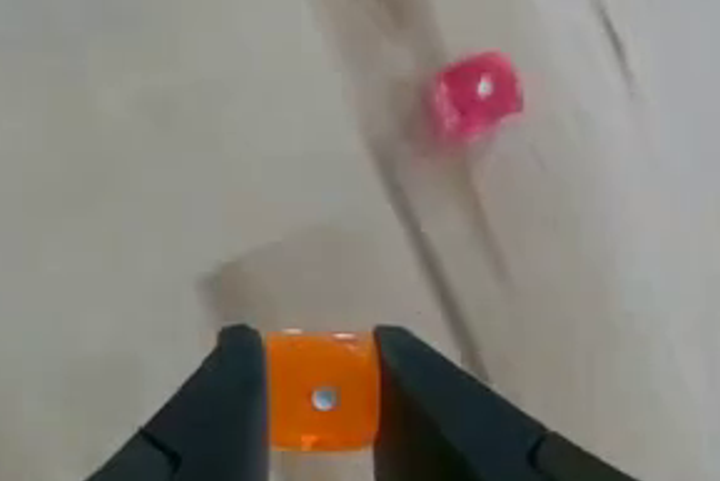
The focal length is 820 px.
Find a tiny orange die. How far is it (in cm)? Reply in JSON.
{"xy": [325, 372], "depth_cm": 9.8}
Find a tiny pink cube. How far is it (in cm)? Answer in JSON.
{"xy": [474, 93], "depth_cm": 15.7}
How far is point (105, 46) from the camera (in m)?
0.172
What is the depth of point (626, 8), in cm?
17.0
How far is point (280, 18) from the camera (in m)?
0.172
